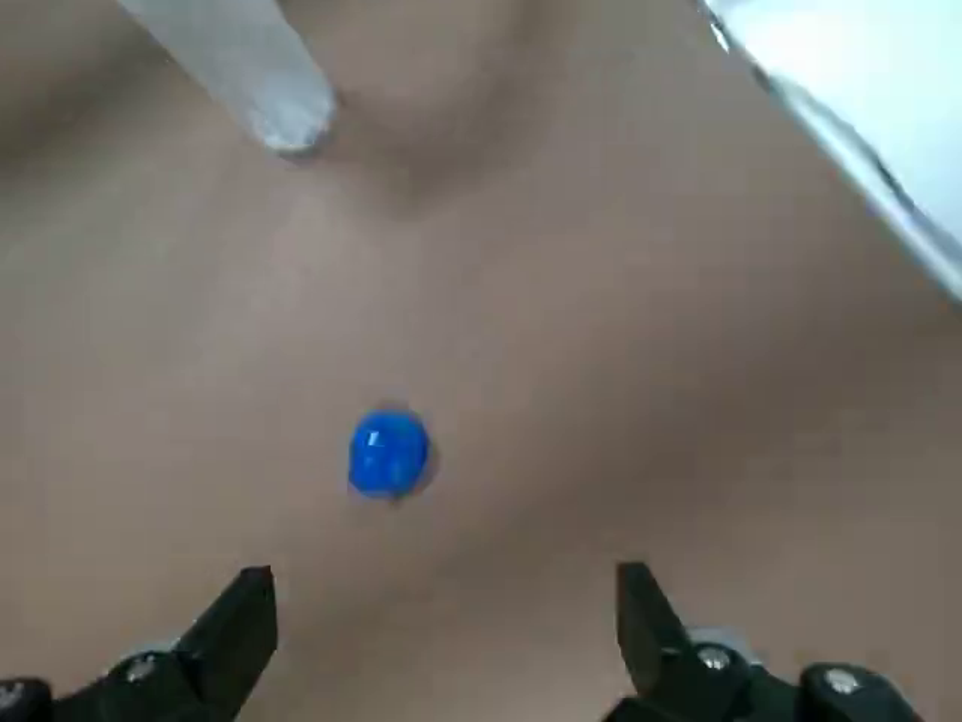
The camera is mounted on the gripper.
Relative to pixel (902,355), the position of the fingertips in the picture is lower.
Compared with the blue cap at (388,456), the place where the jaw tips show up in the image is lower.
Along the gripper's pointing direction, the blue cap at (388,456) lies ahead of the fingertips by 0.280 m.
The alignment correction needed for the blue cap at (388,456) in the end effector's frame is 0.064 m left and 0.048 m down.
